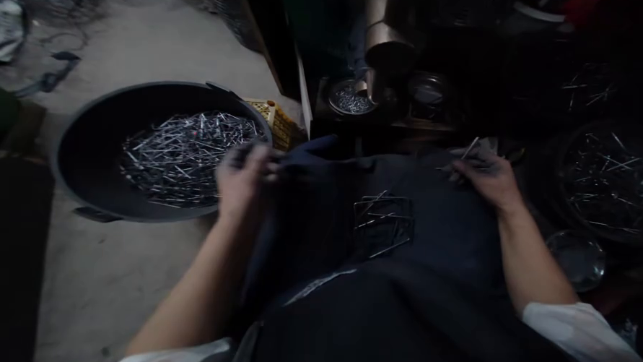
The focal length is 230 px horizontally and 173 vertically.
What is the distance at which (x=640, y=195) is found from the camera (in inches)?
14.31

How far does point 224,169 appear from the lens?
0.331m

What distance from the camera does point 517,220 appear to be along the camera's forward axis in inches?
10.94

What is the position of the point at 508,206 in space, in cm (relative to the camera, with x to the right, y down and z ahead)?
(26.4, 5.2, 27.5)

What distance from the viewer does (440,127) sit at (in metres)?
0.701

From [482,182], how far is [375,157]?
20.3 cm

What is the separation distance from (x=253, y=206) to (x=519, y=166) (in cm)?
68.7

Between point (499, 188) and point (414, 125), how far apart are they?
507mm

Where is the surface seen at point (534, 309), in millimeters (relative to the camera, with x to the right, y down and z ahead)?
(278, 225, 267)

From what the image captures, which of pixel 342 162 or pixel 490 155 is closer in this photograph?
pixel 490 155

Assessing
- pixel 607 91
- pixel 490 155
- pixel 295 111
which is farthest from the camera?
pixel 295 111

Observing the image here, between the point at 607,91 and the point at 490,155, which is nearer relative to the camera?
the point at 490,155

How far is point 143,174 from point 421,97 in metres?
0.873

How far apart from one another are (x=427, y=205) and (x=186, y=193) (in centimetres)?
67.2

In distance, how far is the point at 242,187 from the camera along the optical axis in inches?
12.27

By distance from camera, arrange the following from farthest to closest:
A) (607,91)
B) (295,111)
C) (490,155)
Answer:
(295,111), (607,91), (490,155)

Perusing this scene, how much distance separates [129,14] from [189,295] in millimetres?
1345

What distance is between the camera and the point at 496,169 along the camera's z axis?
0.280 meters

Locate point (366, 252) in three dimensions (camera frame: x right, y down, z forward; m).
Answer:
(0.087, 0.171, 0.438)

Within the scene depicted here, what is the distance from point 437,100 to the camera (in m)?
0.659

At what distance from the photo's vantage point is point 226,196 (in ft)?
1.041

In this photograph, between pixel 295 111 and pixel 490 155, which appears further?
pixel 295 111

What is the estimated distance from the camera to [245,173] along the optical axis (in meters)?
0.315
